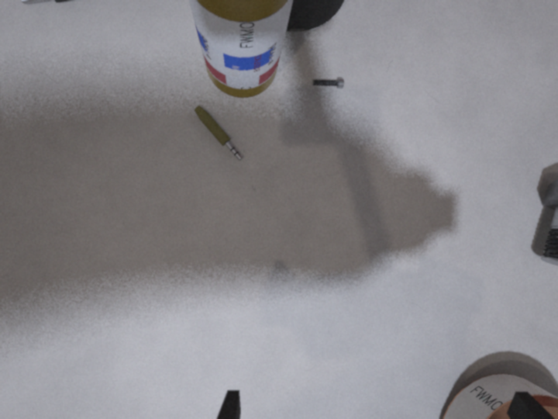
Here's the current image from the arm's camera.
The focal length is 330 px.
the bolt at (329, 83) z-depth (millimeters) = 212
the plug at (216, 130) depth (millimeters) = 201
pixel (91, 172) distance from viewpoint (millimeters) = 199
estimated 3D distance, the plug at (216, 130) to the bolt at (329, 83) (millimeters) = 78
lens-to-pixel (29, 414) distance (millimeters) = 192
